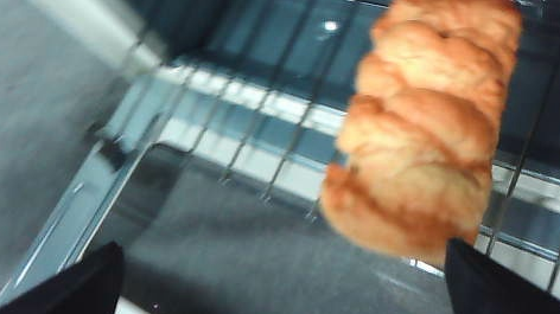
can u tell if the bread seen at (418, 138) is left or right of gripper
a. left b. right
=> b
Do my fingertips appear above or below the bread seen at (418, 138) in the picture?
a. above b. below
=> b
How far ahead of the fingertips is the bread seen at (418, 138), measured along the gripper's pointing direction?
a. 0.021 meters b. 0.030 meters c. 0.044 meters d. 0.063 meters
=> d
